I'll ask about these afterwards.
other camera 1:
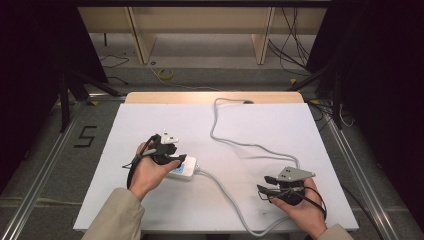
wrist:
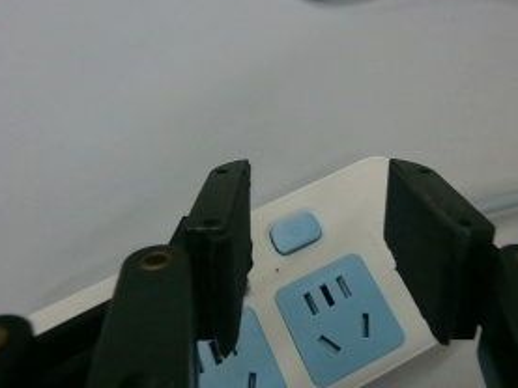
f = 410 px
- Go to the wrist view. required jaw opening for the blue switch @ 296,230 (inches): 0.5
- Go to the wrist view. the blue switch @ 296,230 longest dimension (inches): 0.7
